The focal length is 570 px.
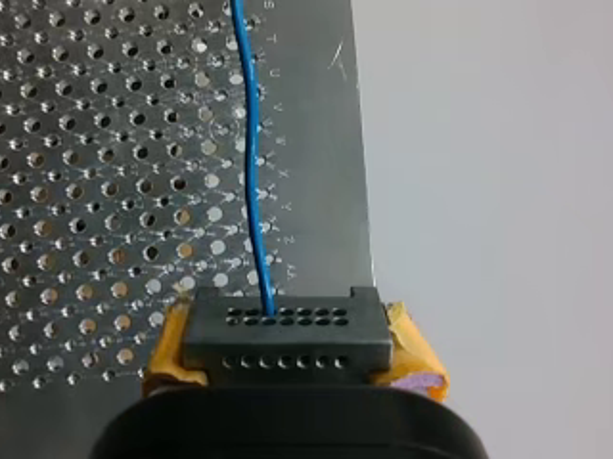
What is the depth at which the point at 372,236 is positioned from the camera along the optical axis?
364 millimetres

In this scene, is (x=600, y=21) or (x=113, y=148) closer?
(x=113, y=148)

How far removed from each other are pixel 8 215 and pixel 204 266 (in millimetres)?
116

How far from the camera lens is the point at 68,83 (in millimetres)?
333

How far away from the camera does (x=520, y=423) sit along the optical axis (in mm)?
389

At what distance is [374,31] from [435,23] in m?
0.039

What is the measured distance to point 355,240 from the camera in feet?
1.151

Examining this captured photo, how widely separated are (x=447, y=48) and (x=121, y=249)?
234 mm

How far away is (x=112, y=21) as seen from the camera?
336 millimetres

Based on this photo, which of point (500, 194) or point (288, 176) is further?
point (500, 194)

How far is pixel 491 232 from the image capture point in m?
0.377

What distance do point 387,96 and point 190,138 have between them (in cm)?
12.4

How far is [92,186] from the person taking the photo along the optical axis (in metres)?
0.333

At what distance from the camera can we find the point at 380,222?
36.4cm

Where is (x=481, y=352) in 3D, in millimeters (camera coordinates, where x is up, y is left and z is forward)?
(-81, -114, 381)

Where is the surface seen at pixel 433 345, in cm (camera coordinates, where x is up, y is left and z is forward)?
(-7.5, -8.2, 37.4)
